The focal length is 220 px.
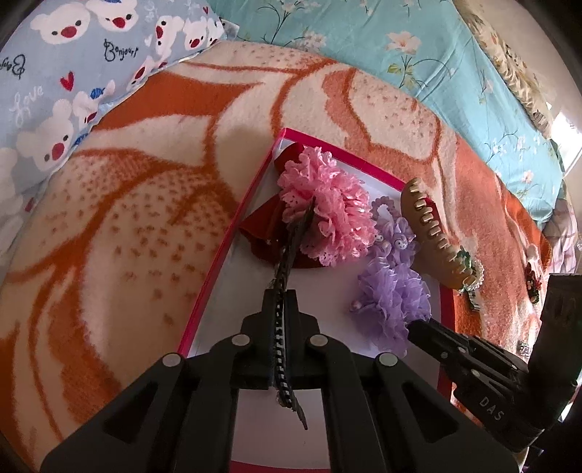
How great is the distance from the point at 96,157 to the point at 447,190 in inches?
20.34

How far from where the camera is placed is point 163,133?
202mm

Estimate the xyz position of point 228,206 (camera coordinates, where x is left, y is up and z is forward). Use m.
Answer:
(0.043, 0.027, 0.183)

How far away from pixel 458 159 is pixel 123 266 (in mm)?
547

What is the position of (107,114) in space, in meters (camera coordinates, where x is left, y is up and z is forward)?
(0.224, 0.161, 0.193)

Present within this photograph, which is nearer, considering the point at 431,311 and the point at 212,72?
the point at 431,311

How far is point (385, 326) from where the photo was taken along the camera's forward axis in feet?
0.44

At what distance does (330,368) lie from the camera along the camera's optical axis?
0.208ft

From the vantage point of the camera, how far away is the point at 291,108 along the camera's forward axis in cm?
26.8

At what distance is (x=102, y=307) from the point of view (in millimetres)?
111

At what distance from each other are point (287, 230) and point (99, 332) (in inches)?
5.85

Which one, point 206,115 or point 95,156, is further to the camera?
point 206,115

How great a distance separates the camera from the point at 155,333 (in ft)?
0.39

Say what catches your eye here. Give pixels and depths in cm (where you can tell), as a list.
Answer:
- pink scrunchie (327,211): 13.5 cm
- teal floral pillow (418,55)
- red bow (262,233): 14.4 cm

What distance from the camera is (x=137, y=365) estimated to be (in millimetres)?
103

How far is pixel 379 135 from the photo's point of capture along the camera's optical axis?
0.980 feet

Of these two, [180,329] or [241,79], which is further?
[241,79]

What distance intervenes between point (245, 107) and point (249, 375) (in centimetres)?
28.4
